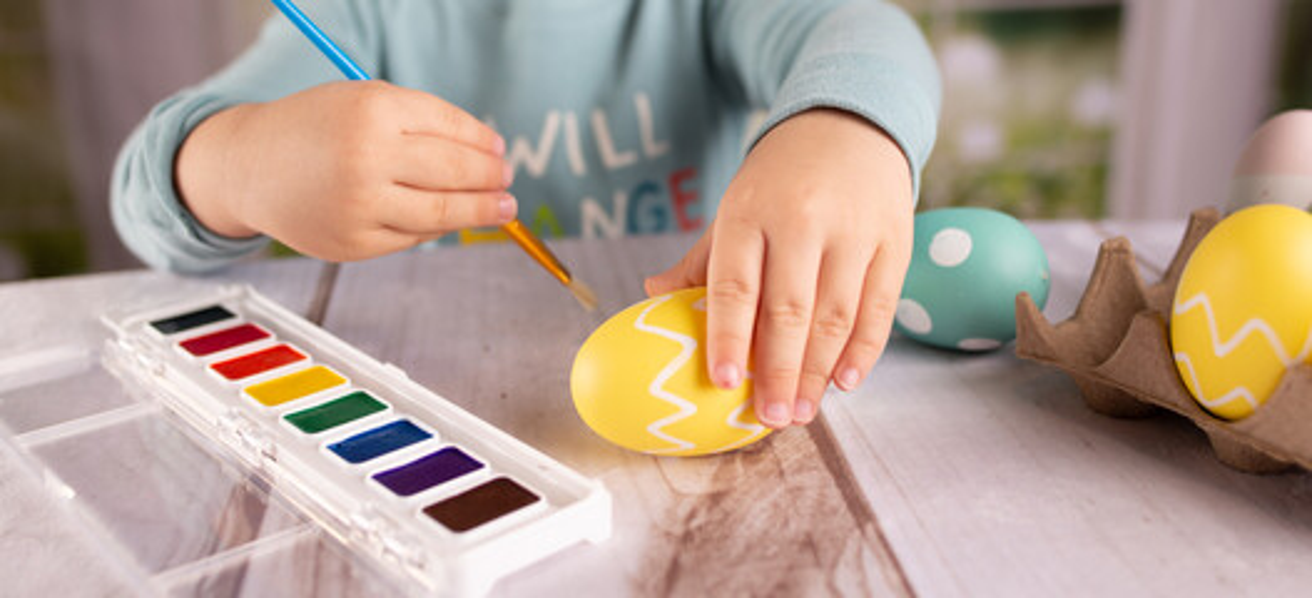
Q: Check whether the width of the yellow easter egg located at x=660, y=382 is under 0.98 in.
A: No.
Q: Guess how far the yellow easter egg located at x=660, y=382 is from the lens. (Unit: inches)
A: 15.6 in.
Q: Edge to edge, how wide is the egg with white polka dot located at x=969, y=277? (Unit: inches)
A: 1.7 in.
